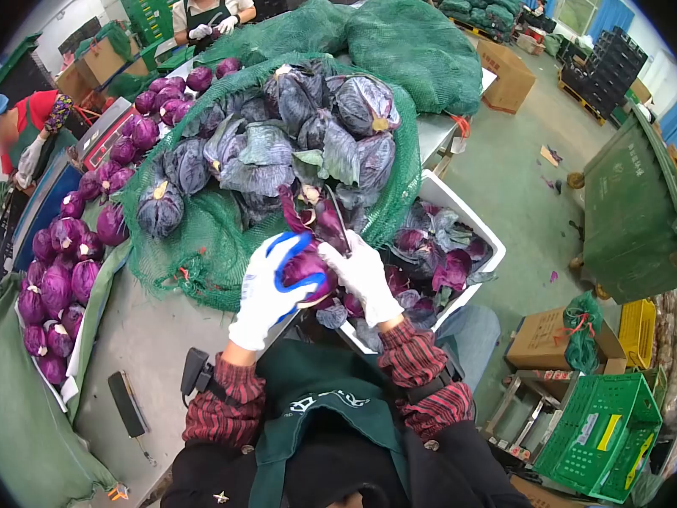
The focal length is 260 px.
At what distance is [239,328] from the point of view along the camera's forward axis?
0.33m

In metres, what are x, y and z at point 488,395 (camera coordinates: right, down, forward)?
(0.887, 0.815, 1.169)

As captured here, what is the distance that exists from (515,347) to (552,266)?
28.99 inches

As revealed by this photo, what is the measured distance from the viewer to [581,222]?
143.4 centimetres

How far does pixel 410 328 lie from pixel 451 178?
153.6cm

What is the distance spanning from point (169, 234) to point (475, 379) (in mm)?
785

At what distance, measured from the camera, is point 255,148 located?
17.97 inches

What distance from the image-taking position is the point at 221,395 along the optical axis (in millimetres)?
299

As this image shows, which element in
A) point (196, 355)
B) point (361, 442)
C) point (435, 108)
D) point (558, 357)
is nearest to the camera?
point (361, 442)

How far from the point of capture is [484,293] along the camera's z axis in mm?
1335

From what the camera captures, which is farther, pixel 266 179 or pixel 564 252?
pixel 564 252

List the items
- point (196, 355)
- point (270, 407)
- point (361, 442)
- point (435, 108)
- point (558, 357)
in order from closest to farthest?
point (361, 442) < point (196, 355) < point (270, 407) < point (435, 108) < point (558, 357)

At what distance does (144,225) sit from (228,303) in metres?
0.28

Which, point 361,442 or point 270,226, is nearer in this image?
point 361,442

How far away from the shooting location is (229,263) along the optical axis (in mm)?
500

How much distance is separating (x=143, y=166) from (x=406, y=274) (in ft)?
2.43

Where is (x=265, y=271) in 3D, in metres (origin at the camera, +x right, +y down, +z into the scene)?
(-0.096, 0.022, 0.334)

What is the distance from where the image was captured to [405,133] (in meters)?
0.49

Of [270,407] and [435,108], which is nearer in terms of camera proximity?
[270,407]

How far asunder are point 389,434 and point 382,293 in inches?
7.84

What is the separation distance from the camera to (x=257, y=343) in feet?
1.06

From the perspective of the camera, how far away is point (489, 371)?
118.3 centimetres

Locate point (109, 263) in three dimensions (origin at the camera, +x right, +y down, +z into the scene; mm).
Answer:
(-585, 15, 469)
